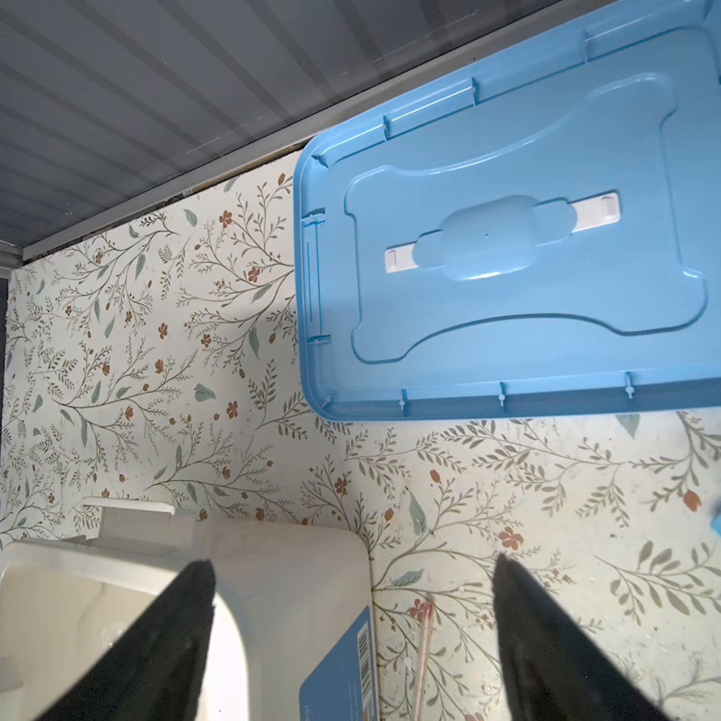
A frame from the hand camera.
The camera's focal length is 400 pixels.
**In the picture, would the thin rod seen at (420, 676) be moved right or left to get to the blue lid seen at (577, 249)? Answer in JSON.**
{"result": "right"}

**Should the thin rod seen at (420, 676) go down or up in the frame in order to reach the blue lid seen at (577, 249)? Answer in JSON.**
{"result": "up"}

